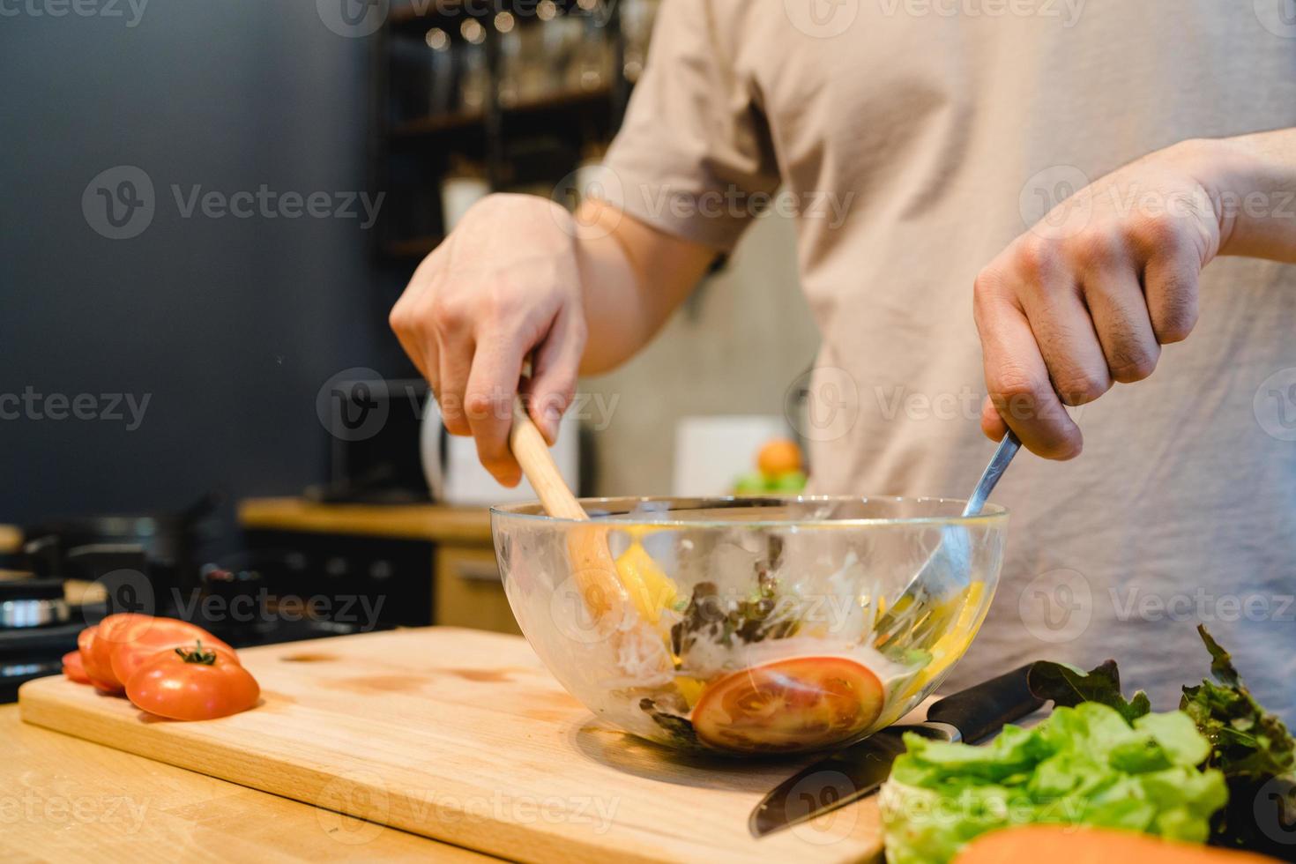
From this vantage point, how far off is the kitchen knife at pixel 885,747 (centimeters)? A rough figure will do. Return JSON. -> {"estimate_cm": 77}
Give me a length estimate for the clear glass bowl at pixel 748,613. Use centimeters. A rough figure will do. Return JSON. -> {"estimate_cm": 22}
For this image, determine the depth of the clear glass bowl at pixel 748,613. Use centimeters. A rough figure will do. Return JSON. -> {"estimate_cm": 73}
